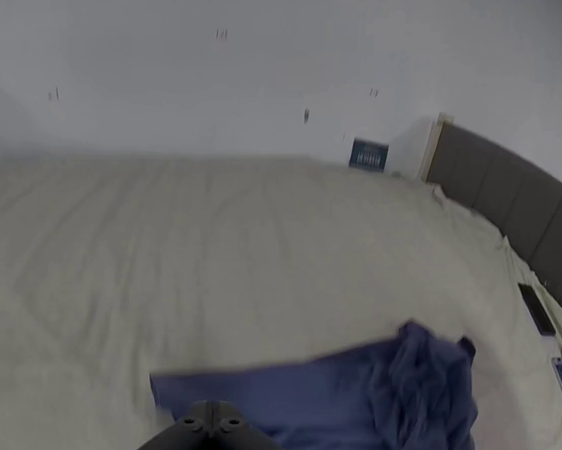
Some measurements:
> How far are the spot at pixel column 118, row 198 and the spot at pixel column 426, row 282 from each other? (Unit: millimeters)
689 millimeters
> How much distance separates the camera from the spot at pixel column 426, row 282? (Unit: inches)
20.6 inches
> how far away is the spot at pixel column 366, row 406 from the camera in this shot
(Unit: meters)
0.259 meters
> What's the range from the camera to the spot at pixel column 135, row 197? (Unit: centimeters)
60.8 centimeters
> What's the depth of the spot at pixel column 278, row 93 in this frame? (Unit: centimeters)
103.6 centimeters
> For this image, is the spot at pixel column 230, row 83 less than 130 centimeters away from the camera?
yep
